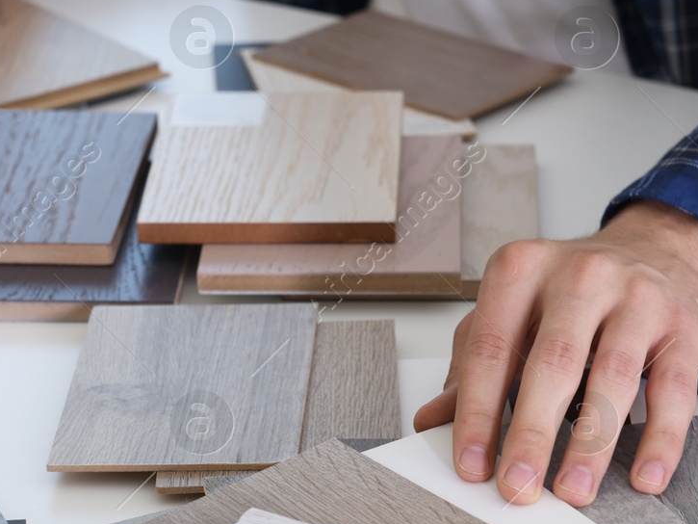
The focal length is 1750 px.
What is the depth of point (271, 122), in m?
1.016
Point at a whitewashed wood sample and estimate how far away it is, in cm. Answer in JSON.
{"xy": [186, 389], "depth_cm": 82.8}
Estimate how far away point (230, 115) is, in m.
1.032
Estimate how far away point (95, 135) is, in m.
1.040
